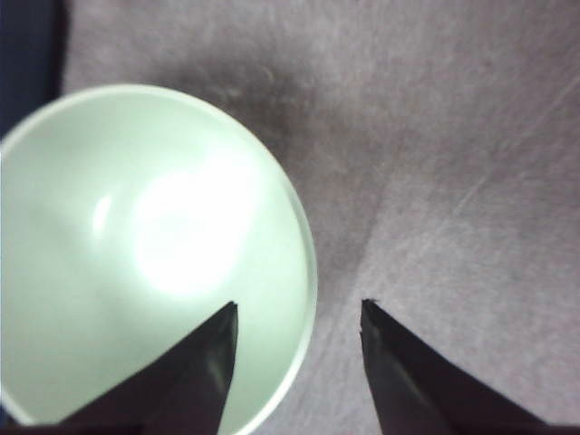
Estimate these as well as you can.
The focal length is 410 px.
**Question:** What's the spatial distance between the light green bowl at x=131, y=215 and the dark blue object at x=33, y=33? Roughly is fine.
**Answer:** My estimate is 10 centimetres.

